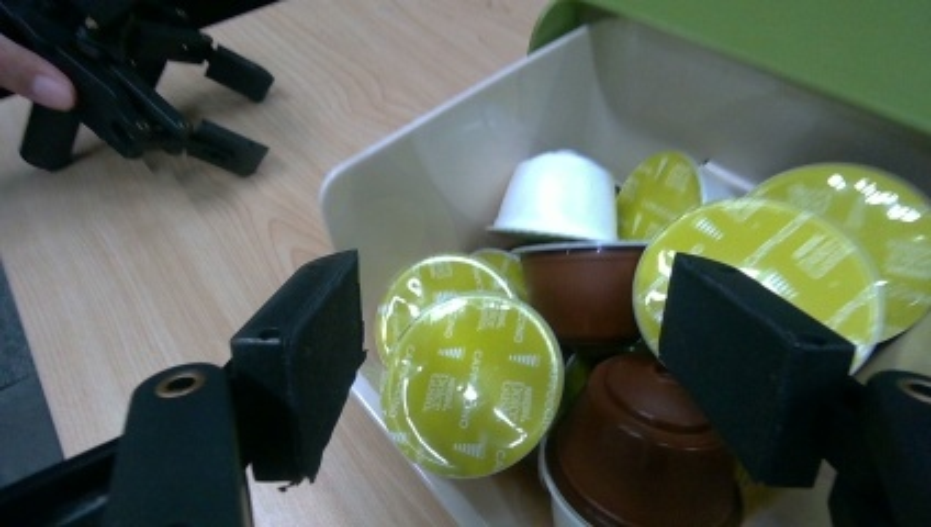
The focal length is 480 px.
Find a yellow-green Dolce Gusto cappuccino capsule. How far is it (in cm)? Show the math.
Position in the image: (473, 380)
Edge pixels: (473, 295), (473, 475)
Size in the image = 475 - 295 = 180 px
True size ~ 4.9 cm
Depth = focal length * true size / size in the image = 480 * 4.9 / 180 = 13.1 cm
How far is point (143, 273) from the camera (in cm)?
25.5
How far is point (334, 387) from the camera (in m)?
0.082
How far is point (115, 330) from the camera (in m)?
0.234
